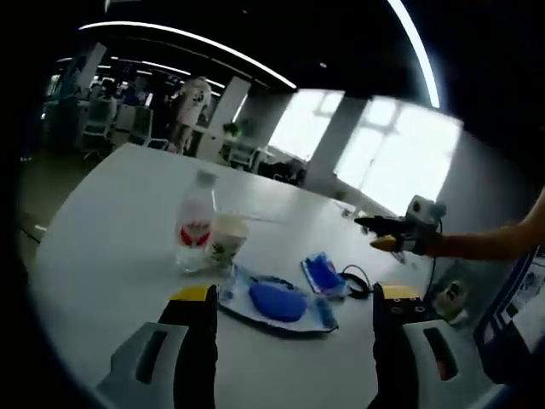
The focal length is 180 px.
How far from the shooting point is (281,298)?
0.30m

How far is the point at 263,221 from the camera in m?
0.60

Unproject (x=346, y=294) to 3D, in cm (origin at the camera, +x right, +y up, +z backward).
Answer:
(13.4, -20.3, -38.4)

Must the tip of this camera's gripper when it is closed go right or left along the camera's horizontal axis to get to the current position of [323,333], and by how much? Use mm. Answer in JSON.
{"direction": "right", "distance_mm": 63}

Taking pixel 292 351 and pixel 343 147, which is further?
pixel 343 147

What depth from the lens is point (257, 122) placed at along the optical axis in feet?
16.68

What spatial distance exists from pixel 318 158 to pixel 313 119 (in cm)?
97.6

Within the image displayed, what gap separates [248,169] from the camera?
3375mm

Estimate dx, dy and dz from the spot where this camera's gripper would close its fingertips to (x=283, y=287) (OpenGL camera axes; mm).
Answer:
(-9, -107, -217)

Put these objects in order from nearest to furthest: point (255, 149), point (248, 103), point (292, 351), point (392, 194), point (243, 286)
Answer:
point (292, 351), point (243, 286), point (392, 194), point (255, 149), point (248, 103)

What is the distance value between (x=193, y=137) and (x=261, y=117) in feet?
9.72

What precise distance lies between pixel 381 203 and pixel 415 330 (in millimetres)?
2687

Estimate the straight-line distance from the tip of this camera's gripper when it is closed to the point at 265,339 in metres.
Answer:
0.17

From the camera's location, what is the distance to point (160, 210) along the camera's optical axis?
36.4 cm

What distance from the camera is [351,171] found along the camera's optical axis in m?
2.83

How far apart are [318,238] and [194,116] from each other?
8.040ft

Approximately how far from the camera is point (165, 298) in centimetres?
19.3

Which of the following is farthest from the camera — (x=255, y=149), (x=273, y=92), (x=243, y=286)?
(x=273, y=92)

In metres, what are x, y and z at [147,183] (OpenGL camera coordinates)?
(-0.444, 0.080, -0.430)

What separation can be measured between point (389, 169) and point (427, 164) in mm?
616

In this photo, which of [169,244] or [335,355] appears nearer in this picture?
[335,355]

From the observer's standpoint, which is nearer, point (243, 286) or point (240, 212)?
point (243, 286)

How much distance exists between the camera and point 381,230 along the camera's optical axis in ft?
1.15

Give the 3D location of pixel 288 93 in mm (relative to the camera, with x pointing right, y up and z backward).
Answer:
(-48, 3241, -4305)

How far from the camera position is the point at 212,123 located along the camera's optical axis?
4.62 meters

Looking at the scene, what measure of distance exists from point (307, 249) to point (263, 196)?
15.03 inches

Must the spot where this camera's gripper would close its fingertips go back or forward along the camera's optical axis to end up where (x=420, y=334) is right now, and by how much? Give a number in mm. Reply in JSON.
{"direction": "back", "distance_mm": 78}
